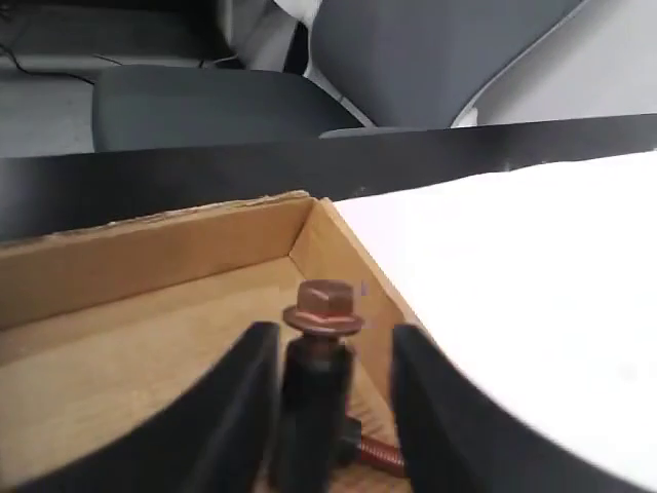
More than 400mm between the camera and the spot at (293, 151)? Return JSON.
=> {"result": false}
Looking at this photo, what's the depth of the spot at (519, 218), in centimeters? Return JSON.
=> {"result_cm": 35.7}
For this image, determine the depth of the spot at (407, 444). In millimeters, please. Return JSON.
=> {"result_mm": 100}
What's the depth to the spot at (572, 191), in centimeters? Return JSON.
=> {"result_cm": 40.3}
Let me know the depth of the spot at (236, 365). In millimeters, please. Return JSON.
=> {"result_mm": 95}
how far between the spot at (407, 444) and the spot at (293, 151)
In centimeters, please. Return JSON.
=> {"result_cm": 25.6}
